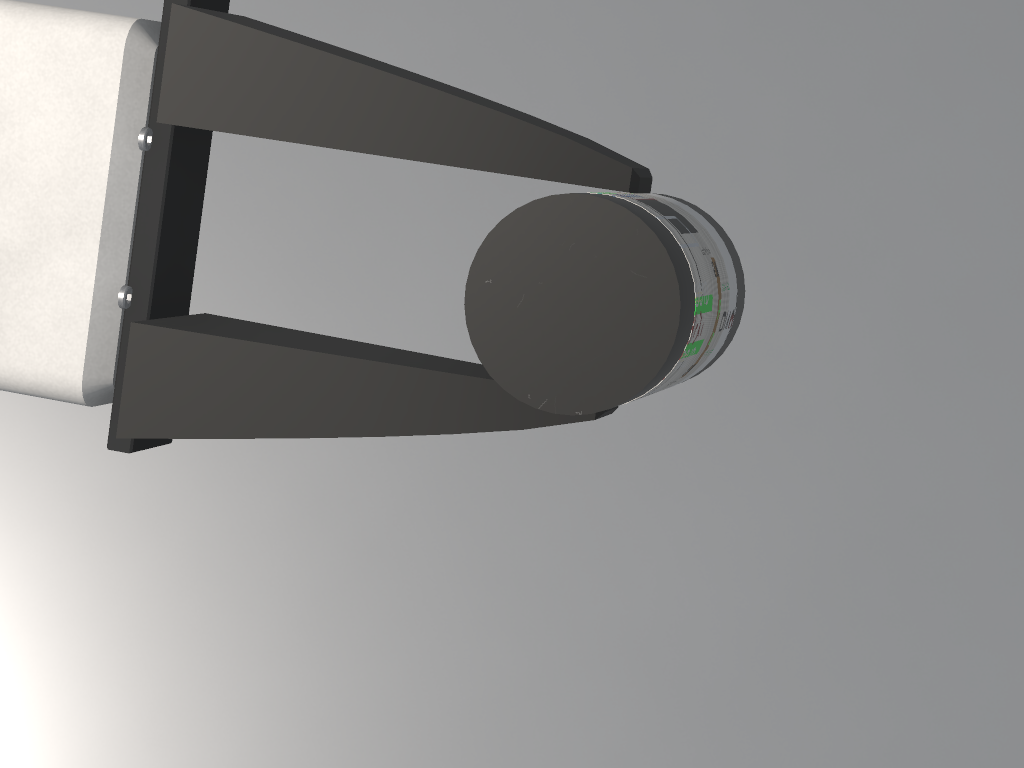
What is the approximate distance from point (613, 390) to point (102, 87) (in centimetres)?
13.7

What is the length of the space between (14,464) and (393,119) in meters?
0.22

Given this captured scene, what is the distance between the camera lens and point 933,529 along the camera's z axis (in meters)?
0.71

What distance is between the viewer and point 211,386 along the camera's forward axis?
1.806 ft

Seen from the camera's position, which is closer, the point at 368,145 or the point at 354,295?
the point at 368,145

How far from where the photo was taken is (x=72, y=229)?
558mm

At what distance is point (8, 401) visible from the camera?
0.72 meters

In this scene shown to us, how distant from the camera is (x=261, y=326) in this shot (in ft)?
1.91

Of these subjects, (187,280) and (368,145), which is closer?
(368,145)

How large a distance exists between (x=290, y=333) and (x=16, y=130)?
0.07 meters

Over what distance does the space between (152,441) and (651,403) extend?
0.19 metres

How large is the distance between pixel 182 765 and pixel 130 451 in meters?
0.15

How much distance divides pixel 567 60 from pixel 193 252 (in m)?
0.20

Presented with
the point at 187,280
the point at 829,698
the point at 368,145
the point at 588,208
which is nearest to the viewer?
the point at 588,208

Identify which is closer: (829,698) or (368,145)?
(368,145)

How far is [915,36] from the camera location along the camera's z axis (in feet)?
2.47

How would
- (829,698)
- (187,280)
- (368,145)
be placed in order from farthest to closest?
(829,698) → (187,280) → (368,145)

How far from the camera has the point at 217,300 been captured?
2.401 ft

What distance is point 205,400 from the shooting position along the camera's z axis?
0.55 m

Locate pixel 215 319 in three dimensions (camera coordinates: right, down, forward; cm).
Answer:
(-6.6, -1.4, 58.2)

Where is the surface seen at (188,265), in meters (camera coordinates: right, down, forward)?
(-0.071, -0.026, 0.578)

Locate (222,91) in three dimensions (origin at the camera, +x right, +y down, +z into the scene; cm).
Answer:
(-6.0, -6.1, 54.4)

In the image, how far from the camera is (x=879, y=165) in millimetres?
741
